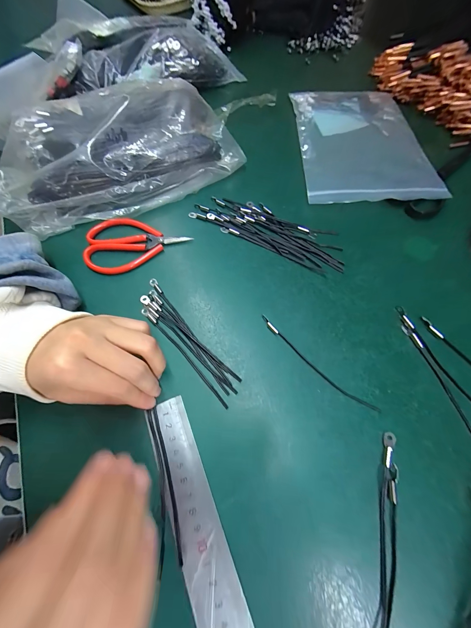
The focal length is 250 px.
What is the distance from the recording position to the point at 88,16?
32.4 centimetres

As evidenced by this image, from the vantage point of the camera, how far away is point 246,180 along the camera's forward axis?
1.088 feet

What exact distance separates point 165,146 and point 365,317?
284mm

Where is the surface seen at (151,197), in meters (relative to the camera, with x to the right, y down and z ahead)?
(-0.102, -0.142, 0.306)

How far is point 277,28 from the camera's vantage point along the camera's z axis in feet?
1.61

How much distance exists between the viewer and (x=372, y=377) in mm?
214

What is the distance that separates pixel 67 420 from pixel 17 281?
128 mm

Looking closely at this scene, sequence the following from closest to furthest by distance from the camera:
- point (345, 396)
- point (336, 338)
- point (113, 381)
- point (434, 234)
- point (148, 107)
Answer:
1. point (113, 381)
2. point (345, 396)
3. point (336, 338)
4. point (434, 234)
5. point (148, 107)

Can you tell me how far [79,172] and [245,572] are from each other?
0.39m

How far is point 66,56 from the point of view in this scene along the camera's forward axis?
12.19 inches

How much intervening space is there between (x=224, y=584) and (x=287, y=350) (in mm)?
164

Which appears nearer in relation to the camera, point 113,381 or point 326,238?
point 113,381

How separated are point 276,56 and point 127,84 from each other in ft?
1.12

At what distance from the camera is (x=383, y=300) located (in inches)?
9.62

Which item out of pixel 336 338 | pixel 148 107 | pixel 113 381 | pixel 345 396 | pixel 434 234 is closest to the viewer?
pixel 113 381

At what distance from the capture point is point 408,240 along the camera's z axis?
0.27 m

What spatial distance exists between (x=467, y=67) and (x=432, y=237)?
252 millimetres

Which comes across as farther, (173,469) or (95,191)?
(95,191)

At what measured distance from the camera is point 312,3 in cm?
43.6

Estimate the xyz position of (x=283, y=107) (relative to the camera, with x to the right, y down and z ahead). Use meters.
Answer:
(0.074, -0.320, 0.388)

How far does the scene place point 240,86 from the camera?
1.368 feet

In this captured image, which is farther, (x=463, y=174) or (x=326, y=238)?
(x=463, y=174)

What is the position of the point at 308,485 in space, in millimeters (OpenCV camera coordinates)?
(54, 126, 185)
